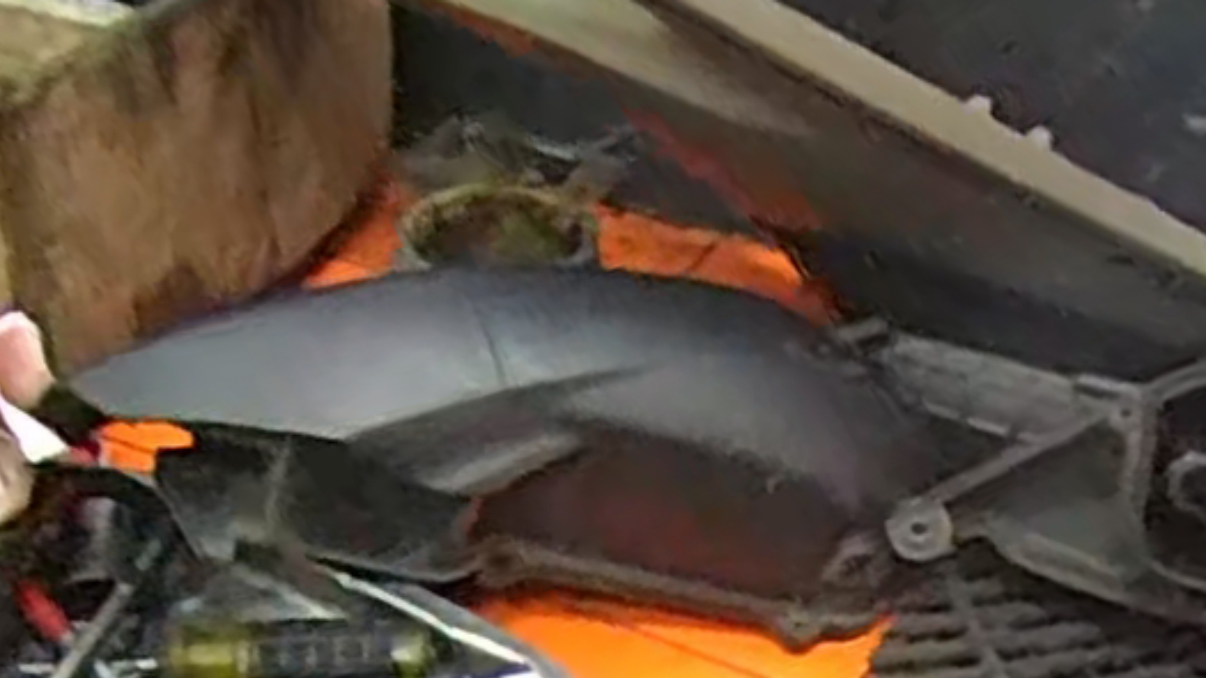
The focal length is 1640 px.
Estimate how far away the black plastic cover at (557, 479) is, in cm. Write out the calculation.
Edge pixels: (110, 357), (914, 491)
True size ≈ 34.7 cm
Apparent size = √((914 − 110)² + (491 − 357)²) = 815 px
Depth = focal length × true size / apparent size = 1640 × 34.7 / 815 = 69.8 cm
